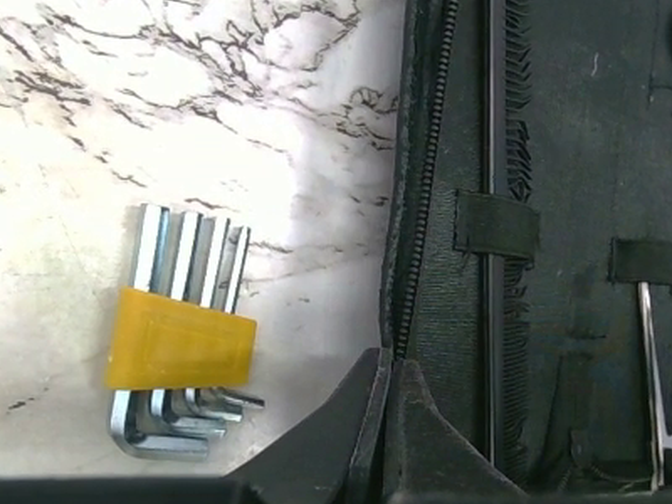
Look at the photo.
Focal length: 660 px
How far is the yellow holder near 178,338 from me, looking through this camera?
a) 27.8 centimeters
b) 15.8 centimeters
b
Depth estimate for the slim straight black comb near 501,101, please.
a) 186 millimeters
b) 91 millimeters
a
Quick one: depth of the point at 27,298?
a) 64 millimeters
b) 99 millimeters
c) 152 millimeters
c
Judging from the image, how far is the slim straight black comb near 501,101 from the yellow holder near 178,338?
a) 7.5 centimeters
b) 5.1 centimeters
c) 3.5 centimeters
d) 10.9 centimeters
d
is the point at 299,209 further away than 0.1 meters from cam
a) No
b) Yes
b
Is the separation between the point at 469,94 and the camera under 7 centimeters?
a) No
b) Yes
a
